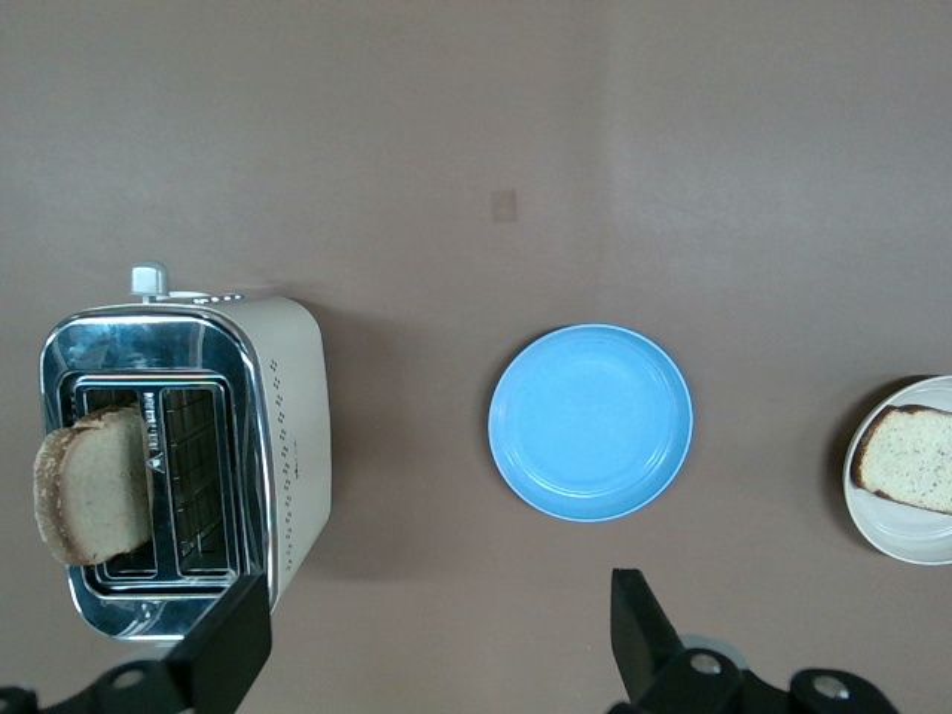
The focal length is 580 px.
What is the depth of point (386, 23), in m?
0.52
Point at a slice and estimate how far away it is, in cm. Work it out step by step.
Location: (91, 479)
Endpoints: (85, 417), (97, 562)
Span in the image = sqrt((97 - 85)**2 + (562 - 417)**2) = 145 px
Physical span ~ 9.7 cm
Depth = focal length * physical span / span in the image = 580 * 9.7 / 145 = 38.8 cm
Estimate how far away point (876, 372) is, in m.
0.58
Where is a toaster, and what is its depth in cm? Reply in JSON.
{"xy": [223, 375], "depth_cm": 38.8}
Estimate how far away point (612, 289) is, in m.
0.56
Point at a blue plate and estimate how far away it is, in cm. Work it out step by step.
Location: (589, 409)
Endpoints: (518, 494), (661, 351)
Span in the image = sqrt((661 - 518)**2 + (494 - 351)**2) = 202 px
Physical span ~ 19.8 cm
Depth = focal length * physical span / span in the image = 580 * 19.8 / 202 = 56.9 cm
